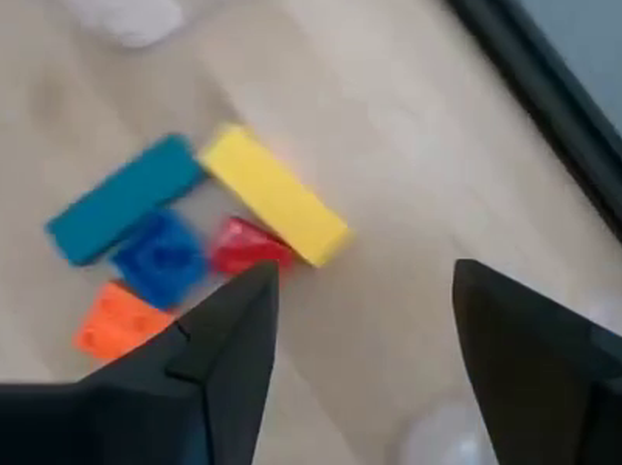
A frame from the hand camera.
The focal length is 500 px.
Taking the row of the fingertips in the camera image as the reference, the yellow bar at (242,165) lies above it.
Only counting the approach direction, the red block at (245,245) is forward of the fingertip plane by 104 millimeters.
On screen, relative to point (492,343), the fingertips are higher.
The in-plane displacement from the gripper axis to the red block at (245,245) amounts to 43 millimeters left and 44 millimeters down.
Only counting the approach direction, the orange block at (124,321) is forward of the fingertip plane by 84 millimeters.
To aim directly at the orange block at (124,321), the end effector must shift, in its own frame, down.
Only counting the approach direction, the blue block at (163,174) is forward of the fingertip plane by 116 millimeters.
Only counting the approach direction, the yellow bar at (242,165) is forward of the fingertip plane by 117 millimeters.
